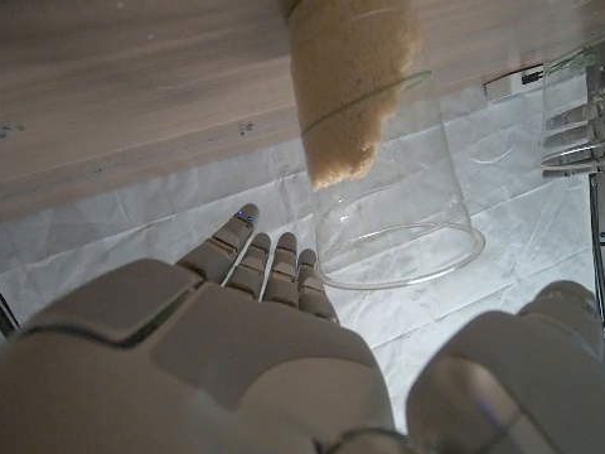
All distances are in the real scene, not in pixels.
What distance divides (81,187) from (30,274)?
1.010 feet

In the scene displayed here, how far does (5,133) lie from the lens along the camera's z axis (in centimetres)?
16.6

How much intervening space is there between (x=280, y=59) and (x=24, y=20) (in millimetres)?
126

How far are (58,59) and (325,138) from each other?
0.11 metres

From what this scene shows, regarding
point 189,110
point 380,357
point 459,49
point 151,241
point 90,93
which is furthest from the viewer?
point 380,357

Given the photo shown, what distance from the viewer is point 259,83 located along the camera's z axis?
21.9 cm

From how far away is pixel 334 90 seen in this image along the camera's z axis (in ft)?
0.41

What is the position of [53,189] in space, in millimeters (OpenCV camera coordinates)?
(-336, -46, 382)

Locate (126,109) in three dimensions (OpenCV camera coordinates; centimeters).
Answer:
(-11.6, -7.2, 18.8)

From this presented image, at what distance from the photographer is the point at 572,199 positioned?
34.02 inches

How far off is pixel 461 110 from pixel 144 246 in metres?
0.85

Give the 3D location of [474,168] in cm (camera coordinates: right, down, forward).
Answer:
(47.4, -14.8, 77.6)

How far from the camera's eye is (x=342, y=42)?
0.391 ft

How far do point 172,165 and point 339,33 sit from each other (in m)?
0.44

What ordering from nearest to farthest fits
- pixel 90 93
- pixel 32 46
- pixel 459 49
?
pixel 32 46, pixel 90 93, pixel 459 49

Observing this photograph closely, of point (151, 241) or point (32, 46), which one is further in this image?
point (151, 241)

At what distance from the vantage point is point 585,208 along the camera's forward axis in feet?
2.89

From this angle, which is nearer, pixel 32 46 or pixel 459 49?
pixel 32 46

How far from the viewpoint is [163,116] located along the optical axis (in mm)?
225

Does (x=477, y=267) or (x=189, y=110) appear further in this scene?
(x=477, y=267)

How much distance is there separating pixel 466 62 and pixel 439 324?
2.137ft

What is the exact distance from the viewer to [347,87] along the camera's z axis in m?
0.12

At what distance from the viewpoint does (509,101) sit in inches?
30.85
